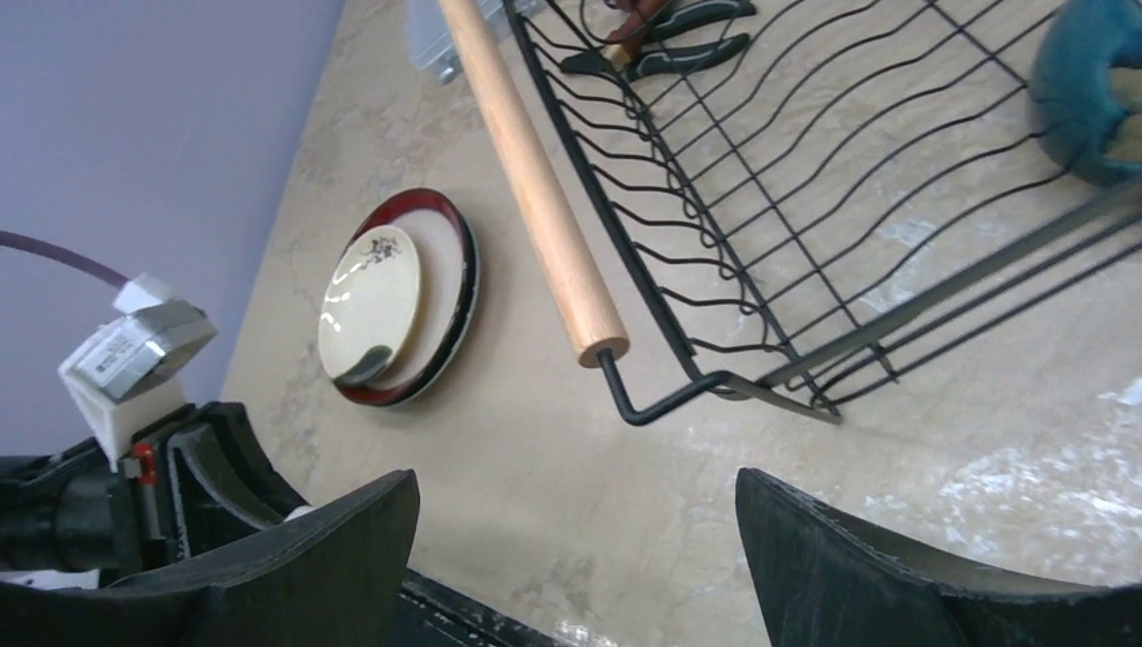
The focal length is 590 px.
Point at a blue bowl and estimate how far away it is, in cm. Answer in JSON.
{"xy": [1092, 43], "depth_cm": 23.5}
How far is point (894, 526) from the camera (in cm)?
29.7
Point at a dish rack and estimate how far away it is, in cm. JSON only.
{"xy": [830, 194], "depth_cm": 35.5}
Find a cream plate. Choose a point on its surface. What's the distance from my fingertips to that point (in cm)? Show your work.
Where the fingertips would meet: at (572, 475), depth ≈ 14.6 cm
Cream plate: at (371, 303), depth ≈ 55.2 cm
Ahead = object depth - fingertip depth = 55.2 - 14.6 = 40.6 cm
Right of the fingertips ≈ -19.7 cm
Down from the fingertips ≈ -6.2 cm
Total distance = √(ahead² + right² + down²) = √(40.6² + (-19.7)² + (-6.2)²) = 45.6 cm
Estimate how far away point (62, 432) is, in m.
0.642
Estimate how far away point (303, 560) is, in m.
0.085
